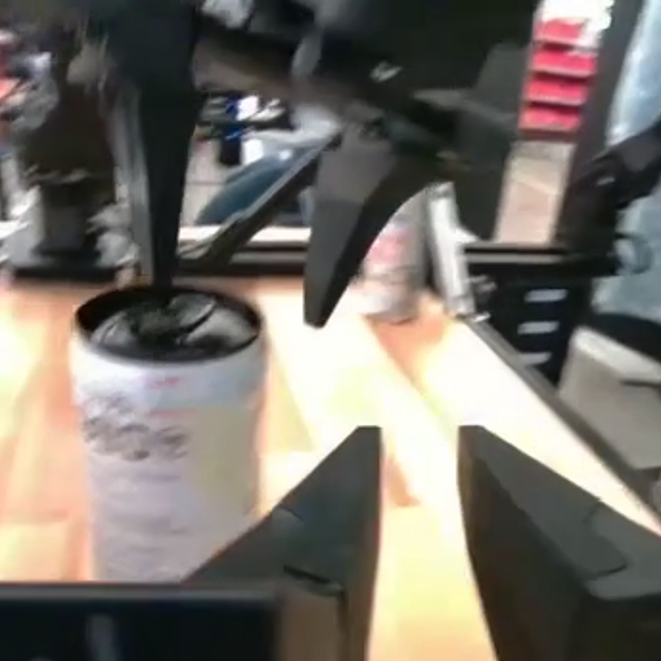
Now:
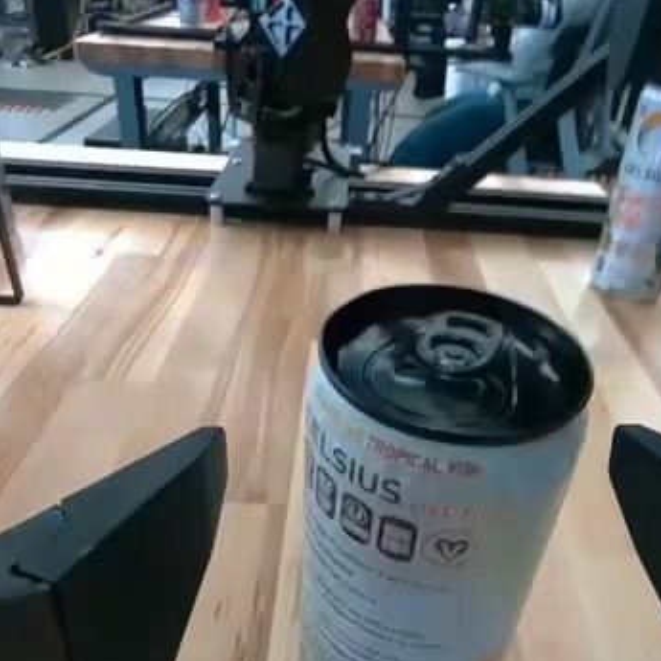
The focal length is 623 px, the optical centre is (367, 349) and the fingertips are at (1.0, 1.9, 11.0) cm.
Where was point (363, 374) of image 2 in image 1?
[110, 339]
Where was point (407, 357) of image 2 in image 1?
[141, 324]
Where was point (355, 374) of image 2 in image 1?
[105, 340]
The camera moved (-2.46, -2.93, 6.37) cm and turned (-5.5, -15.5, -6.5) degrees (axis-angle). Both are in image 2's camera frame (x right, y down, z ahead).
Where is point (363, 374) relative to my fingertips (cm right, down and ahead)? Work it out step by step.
Same point in image 1: (110, 339)
Lens distortion: small
Corrected for the turn = (110, 339) rotated by (5.5, 15.5, 6.5) degrees = (296, 263)
Parallax in y = 263 - 374 = -111 px
Pixels from centre = 263 - 349 = -86 px
Depth = (focal length * move down - pixels from centre * move ahead) / parallax = (623 * (-2.93) - (-86) * 6.37) / (-111) = (-1825.39 - (-547.82)) / (-111) = -1277.57 / (-111) = 11.5 cm
Right of the camera = (x - centre x) * depth / focal length = (363 - 367) * 11.5 / 623 = -0.1 cm
Down from the camera = (y - centre y) * depth / focal length = (374 - 349) * 11.5 / 623 = 0.5 cm
Offset = (right, down, depth) - fingertips = (-0.1, 0.5, 11.5) - (1.0, 1.9, 11.0) = (-1.1, -1.4, 0.5) cm
Between the fingers? maybe
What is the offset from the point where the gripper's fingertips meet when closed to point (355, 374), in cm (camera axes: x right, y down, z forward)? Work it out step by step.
Same point in image 1: (105, 340)
Lens distortion: small
Corrected for the turn = (105, 340) rotated by (5.5, 15.5, 6.5) degrees = (291, 264)
Parallax in y = 264 - 374 = -110 px
Pixels from centre = 264 - 349 = -85 px
Depth = (focal length * move down - pixels from centre * move ahead) / parallax = (623 * (-2.93) - (-85) * 6.37) / (-110) = (-1825.39 - (-541.45)) / (-110) = -1283.94 / (-110) = 11.7 cm
Right of the camera = (x - centre x) * depth / focal length = (355 - 367) * 11.7 / 623 = -0.2 cm
Down from the camera = (y - centre y) * depth / focal length = (374 - 349) * 11.7 / 623 = 0.5 cm
Offset = (right, down, depth) - fingertips = (-0.2, 0.5, 11.7) - (1.0, 1.9, 11.0) = (-1.2, -1.4, 0.7) cm
Between the fingers? maybe
